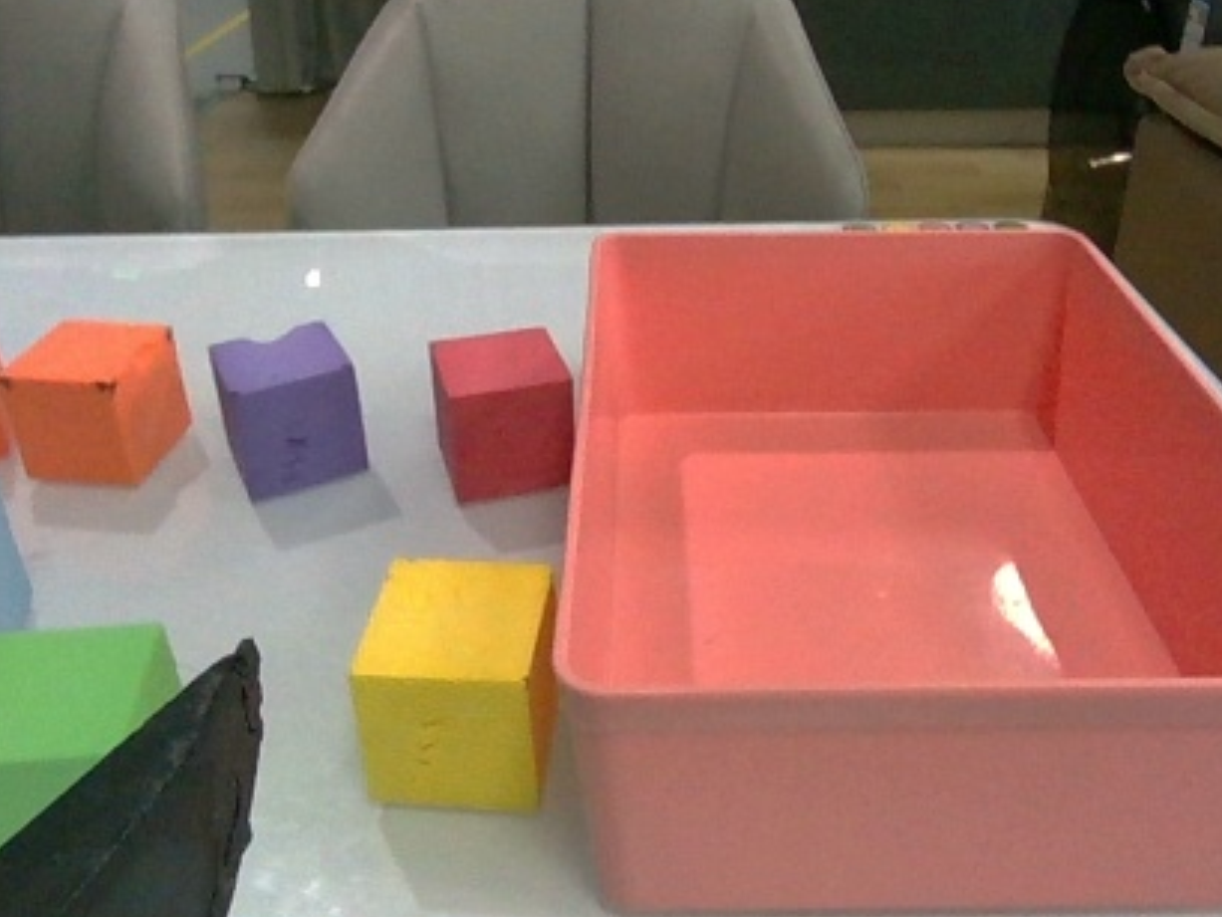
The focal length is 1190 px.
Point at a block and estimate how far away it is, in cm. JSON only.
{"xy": [449, 679], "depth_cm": 38.1}
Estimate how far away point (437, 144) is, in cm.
105.7
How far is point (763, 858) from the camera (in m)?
0.36
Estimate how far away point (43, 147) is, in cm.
106.1
